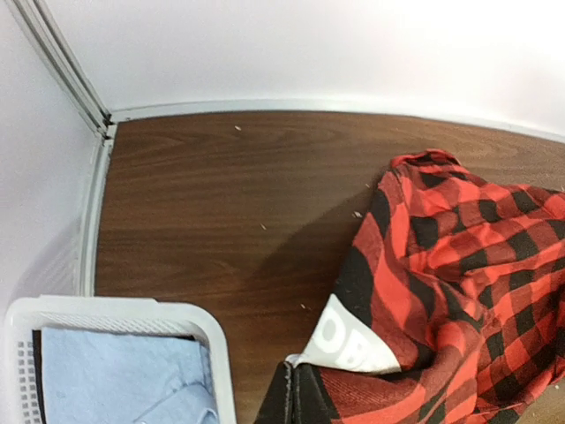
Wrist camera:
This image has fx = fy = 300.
**Question:** what is distance of the surface at (82, 138) to the camera
In cm, please. Answer in a sentence.
**Answer:** The surface at (82, 138) sits 38.7 centimeters from the camera.

**Question:** What distance separates the surface at (486, 90) from the camera (cm)? Answer in a sentence.
**Answer:** In this image, the depth of the surface at (486, 90) is roughly 42.5 centimeters.

**Question:** What distance is the surface at (47, 338) from the camera at (cm)? Answer in a sentence.
**Answer:** Relative to the camera, the surface at (47, 338) sits at a depth of 24.7 centimeters.

**Question:** I'd like the distance from the camera to the surface at (48, 215). In cm, please. Answer in a sentence.
**Answer:** The depth of the surface at (48, 215) is 31.1 centimeters.

